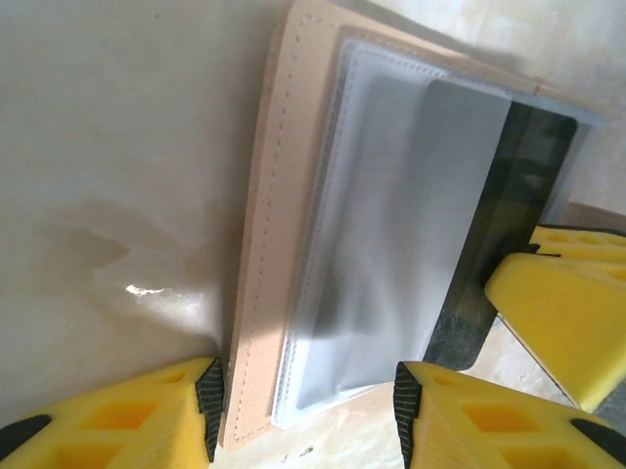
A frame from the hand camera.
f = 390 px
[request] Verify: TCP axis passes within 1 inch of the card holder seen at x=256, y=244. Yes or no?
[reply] no
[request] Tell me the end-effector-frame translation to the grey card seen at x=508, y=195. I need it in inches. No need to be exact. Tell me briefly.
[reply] Approximately 2 inches to the right, 1 inch up and 1 inch forward.
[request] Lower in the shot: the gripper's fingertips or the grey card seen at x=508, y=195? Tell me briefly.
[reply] The gripper's fingertips are lower in the shot.
